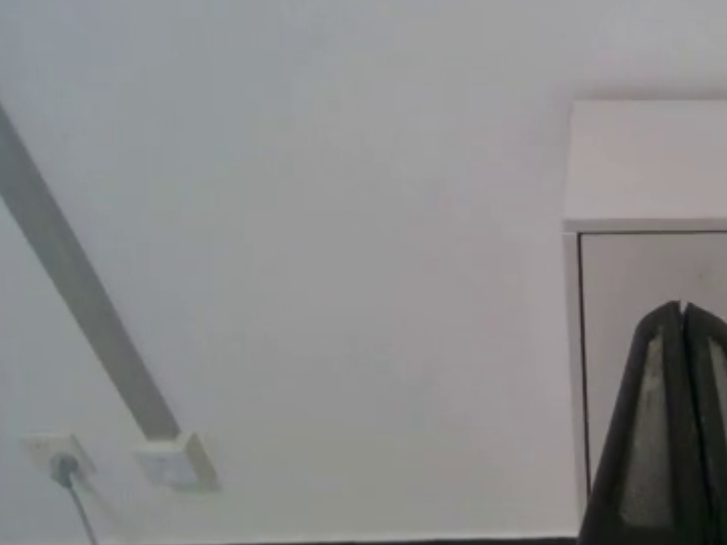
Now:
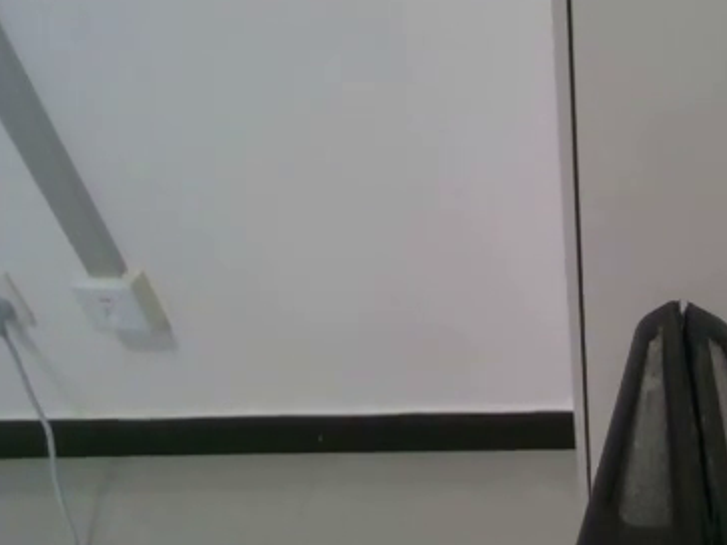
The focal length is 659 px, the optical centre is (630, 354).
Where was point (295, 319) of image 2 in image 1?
[329, 469]
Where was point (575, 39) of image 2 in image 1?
[590, 388]
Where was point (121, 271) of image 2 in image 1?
[175, 434]
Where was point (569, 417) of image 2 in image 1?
[574, 542]
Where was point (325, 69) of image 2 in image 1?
[363, 286]
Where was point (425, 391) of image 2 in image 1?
[444, 522]
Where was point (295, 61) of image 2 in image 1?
[337, 280]
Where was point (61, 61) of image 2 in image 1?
[133, 283]
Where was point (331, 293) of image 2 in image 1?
[362, 450]
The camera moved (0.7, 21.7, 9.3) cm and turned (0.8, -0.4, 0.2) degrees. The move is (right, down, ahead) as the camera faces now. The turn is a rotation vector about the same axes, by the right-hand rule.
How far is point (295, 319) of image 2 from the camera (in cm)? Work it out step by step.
Same point in image 1: (329, 469)
Lens distortion: small
With the camera's turn undone = (329, 469) rotated by (-0.8, 0.4, -0.2) degrees = (334, 479)
Disparity in y = 479 - 319 = 160 px
Pixels from centre = 479 - 354 = 125 px
Depth = (focal length × move down - pixels from centre × move ahead) / disparity = (659 × 21.7 - 125 × 9.3) / 160 = (14300.3 - 1162.5) / 160 = 13137.8 / 160 = 82.1 cm
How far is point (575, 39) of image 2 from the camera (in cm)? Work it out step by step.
Same point in image 1: (590, 388)
Lens distortion: small
With the camera's turn undone = (590, 388) rotated by (-0.8, 0.4, -0.2) degrees = (595, 397)
Disparity in y = 397 - 39 = 358 px
Pixels from centre = 397 - 354 = 43 px
Depth = (focal length × move down - pixels from centre × move ahead) / disparity = (659 × 21.7 - 43 × 9.3) / 358 = (14300.3 - 399.9) / 358 = 13900.4 / 358 = 38.8 cm
